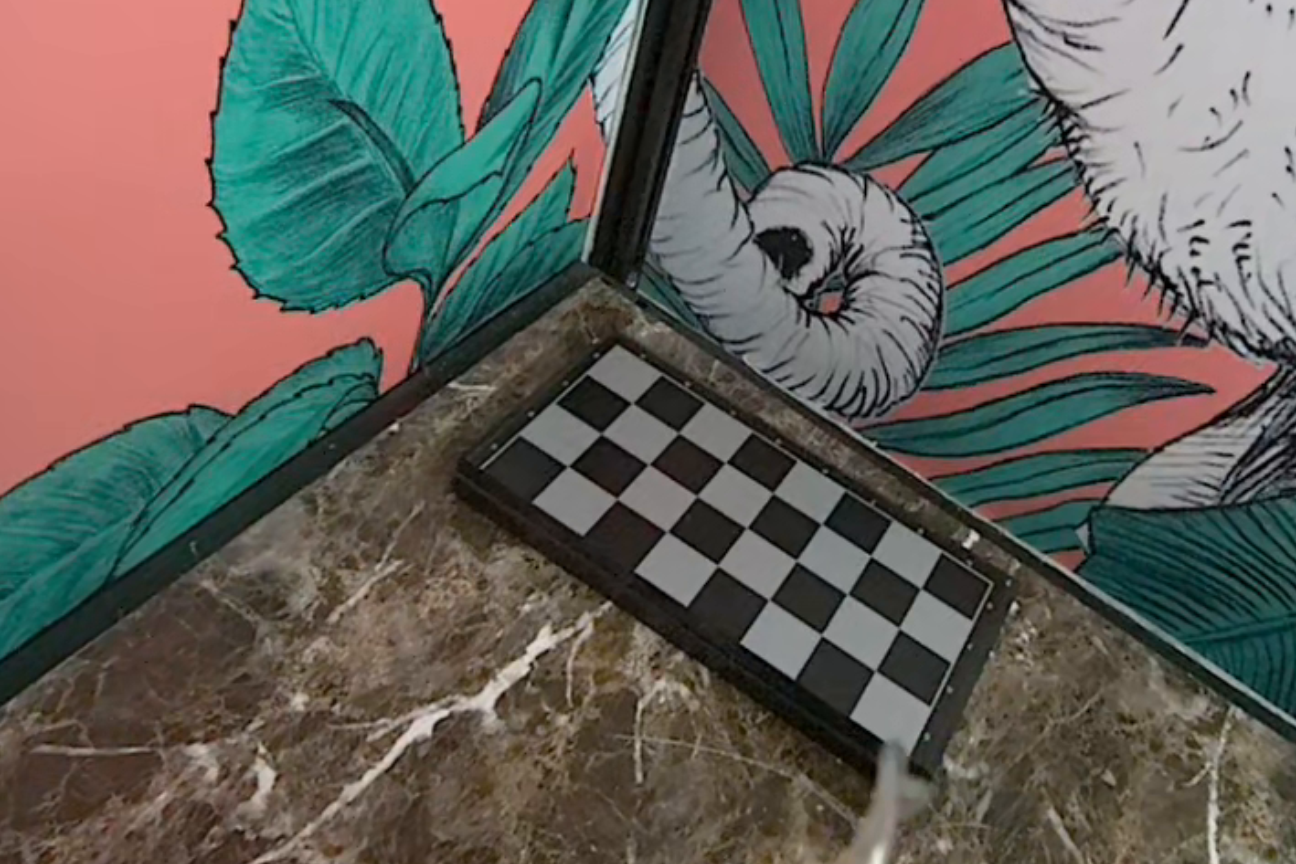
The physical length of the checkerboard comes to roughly 27 cm.
